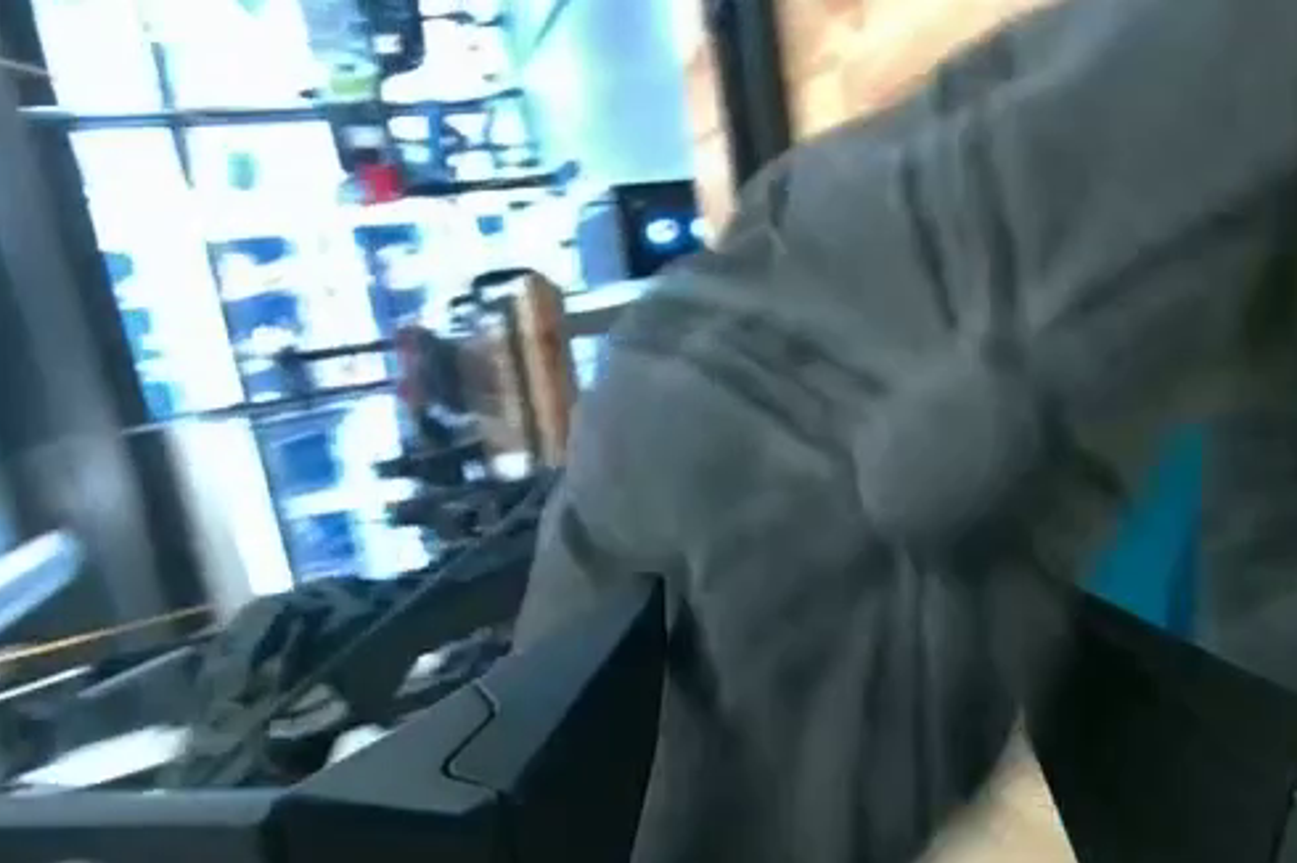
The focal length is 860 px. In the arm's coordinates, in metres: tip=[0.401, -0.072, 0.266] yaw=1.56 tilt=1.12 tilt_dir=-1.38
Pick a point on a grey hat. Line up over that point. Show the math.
Grey hat: at (911, 504)
Going straight down, the gripper lands at: (860, 625)
Gap right in the picture ~ 0.007 m
Gap up in the picture ~ 0.022 m
Picture right, in the arm's axes = (cos(yaw), sin(yaw)) = (cos(1.56), sin(1.56)) = (0.011, 1.000)
Picture up, in the arm's axes = (-sin(yaw), cos(yaw)) = (-1.000, 0.011)
Move = gap right * picture right + gap up * picture up = 0.007 * (0.011, 1.000) + 0.022 * (-1.000, 0.011) = (-0.022, 0.007) m
New position = tip + move = (0.401, -0.072) + (-0.022, 0.007) = (0.379, -0.065) m
Length of the move = sqrt((-0.022)**2 + 0.007**2) = 0.023 m
Lined up before moving (within 0.02 m)? 0.023 >= 0.02, so no
